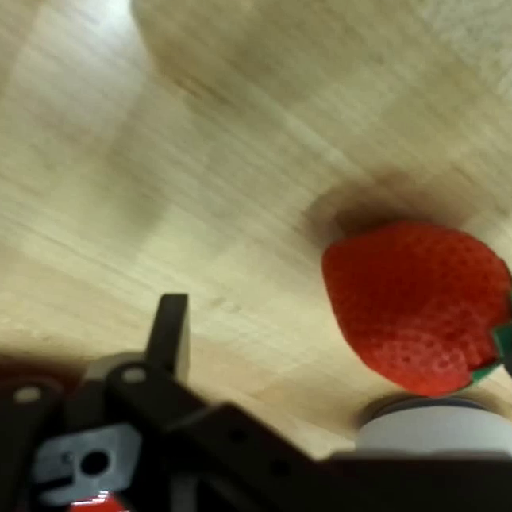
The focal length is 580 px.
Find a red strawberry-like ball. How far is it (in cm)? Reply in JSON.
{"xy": [420, 309], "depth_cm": 13.6}
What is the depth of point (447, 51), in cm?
11.9
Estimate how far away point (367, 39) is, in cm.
11.8
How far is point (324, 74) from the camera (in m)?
0.125
